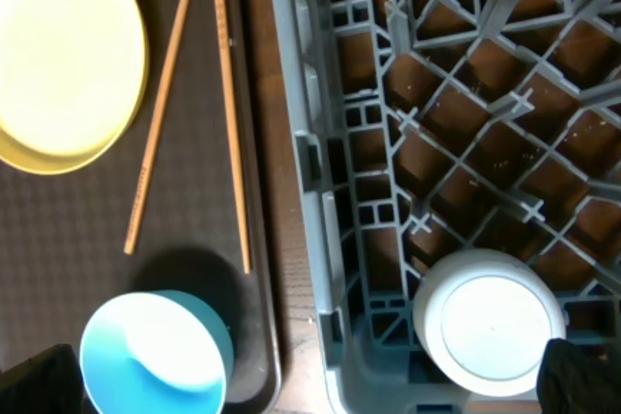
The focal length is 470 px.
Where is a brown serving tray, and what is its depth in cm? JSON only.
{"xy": [39, 227], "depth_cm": 40.2}
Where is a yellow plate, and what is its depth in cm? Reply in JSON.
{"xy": [45, 29], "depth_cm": 37.4}
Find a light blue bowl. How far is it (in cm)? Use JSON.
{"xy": [159, 398], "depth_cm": 37.1}
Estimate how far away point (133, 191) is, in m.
0.375
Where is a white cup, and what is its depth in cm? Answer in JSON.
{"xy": [487, 313], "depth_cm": 19.9}
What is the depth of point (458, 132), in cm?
30.8
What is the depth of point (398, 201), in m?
0.314
